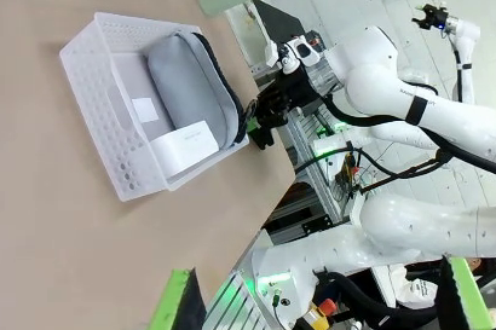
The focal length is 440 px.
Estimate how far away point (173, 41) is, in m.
0.63
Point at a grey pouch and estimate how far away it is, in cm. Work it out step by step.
Pixel: (194, 90)
Endpoints: (166, 37), (225, 147)
Apparent span = √((225 − 166)² + (147 − 37)²) = 125 px
Actual span ≈ 18.8 cm
Depth = focal length × actual span / apparent span = 440 × 18.8 / 125 = 66.2 cm
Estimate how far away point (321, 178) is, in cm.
222.7
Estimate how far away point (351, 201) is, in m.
2.63
